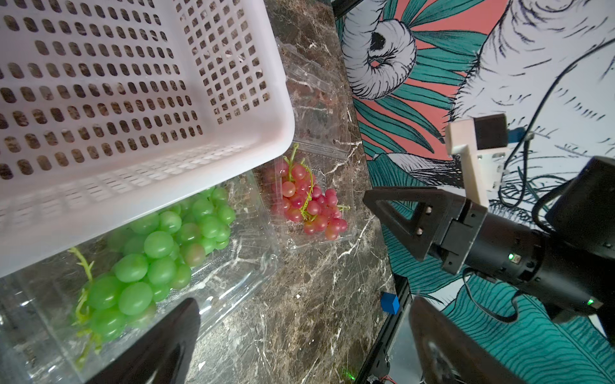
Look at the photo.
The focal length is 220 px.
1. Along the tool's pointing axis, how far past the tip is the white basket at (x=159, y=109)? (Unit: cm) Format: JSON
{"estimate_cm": 16.9}
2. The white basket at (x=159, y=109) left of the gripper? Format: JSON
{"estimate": true}
